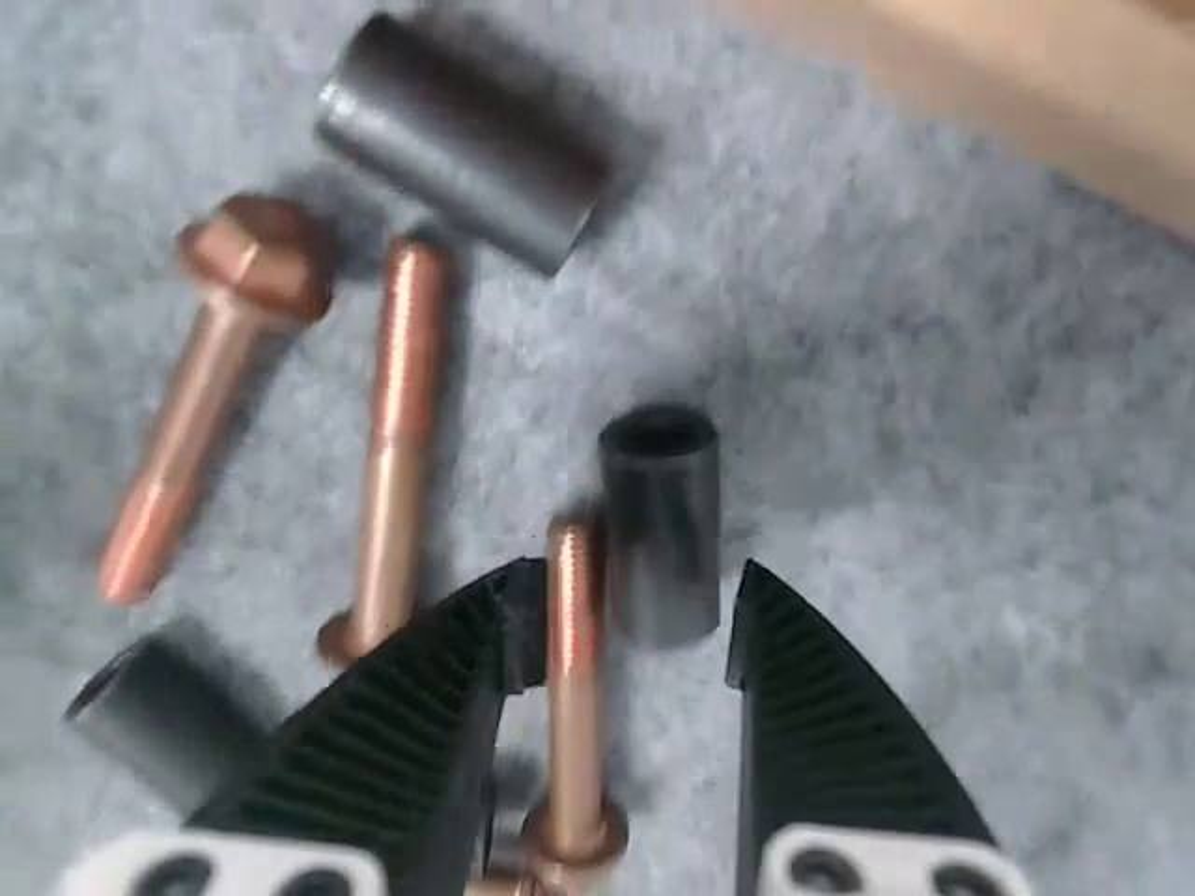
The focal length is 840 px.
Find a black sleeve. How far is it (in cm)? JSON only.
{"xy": [658, 525], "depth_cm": 12.4}
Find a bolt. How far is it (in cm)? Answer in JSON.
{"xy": [574, 693], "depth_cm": 14.7}
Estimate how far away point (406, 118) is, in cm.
10.1
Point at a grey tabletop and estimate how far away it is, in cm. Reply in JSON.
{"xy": [934, 374], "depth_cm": 13.1}
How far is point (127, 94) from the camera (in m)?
0.115
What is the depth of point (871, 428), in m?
0.135
